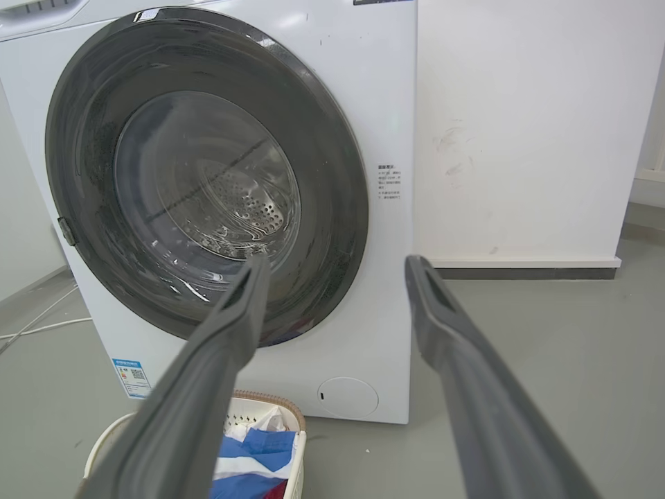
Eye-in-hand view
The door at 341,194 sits 42.4 centimetres from the camera.
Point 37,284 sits 121.8 centimetres from the camera.
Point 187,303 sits 55.8 centimetres from the camera.
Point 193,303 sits 55.7 centimetres from the camera.
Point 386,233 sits 47.8 centimetres from the camera.
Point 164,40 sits 39.2 centimetres from the camera.
